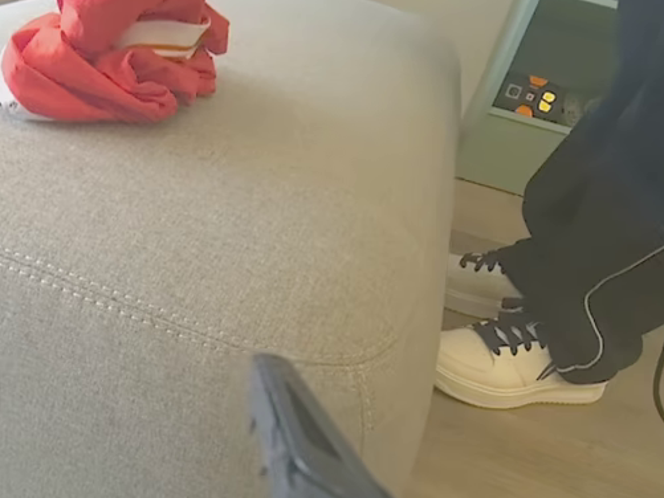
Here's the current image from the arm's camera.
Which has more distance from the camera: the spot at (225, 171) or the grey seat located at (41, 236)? spot at (225, 171)
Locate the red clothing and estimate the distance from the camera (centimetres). (113, 39), 40cm
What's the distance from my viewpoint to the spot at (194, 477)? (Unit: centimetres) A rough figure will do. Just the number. 33
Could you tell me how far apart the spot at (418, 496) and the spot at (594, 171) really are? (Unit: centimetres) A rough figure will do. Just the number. 43
